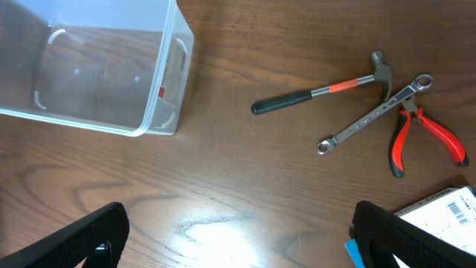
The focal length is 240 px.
Q: If I poke the right side of the hammer near (273, 103), as seen in the image, does it move closer to the pliers near (410, 112)?
A: No.
Q: After trading the spots of the pliers near (410, 112) and the hammer near (273, 103), which way would the pliers near (410, 112) have moved in the picture, left or right?
A: Left.
